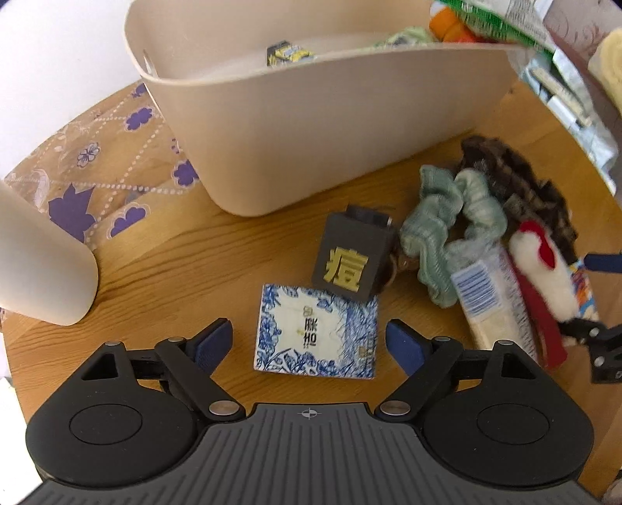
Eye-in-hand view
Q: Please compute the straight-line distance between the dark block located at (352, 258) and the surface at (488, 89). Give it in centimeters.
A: Somewhere around 15.1cm.
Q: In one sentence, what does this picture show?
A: Your black gripper is over a wooden table that holds a few small items, including a dark block and a blue-and-white patterned square, with a large beige bin behind them.
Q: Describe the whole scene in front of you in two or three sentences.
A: You are looking down at a wooden table, with the two dark fingers of your gripper at the bottom of the view. Between and beyond them are a small blue-and-white patterned square and a dark block with yellow-gold lettering, with a pale green scrunchie and other small items to the right. A large beige bin stands at the back, and part of a cloth with purple stars and flowers shows on the left.
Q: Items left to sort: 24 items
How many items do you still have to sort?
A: 24 items
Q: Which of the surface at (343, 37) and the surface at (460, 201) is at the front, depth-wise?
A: The surface at (460, 201) is closer to the camera.
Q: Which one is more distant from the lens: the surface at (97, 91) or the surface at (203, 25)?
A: The surface at (97, 91) sits farther back.
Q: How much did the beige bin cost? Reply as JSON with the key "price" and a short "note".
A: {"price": null, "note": "The photo doesn't show what the bin cost, so I can't tell."}
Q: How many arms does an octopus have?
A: Eight arms
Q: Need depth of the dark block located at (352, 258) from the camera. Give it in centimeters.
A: Its depth is about 14.7cm.
